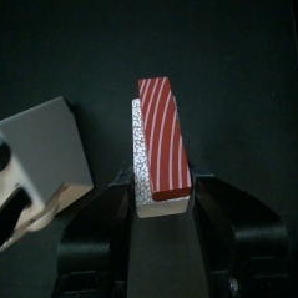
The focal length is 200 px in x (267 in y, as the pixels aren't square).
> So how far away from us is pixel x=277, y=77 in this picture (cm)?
21.9 cm
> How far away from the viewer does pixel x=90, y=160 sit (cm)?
27.1 cm
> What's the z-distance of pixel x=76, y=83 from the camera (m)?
0.296 m
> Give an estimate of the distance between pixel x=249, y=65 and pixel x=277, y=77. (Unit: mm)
31 mm
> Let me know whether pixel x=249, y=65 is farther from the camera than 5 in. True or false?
True
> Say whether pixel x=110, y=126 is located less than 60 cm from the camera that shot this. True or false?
True
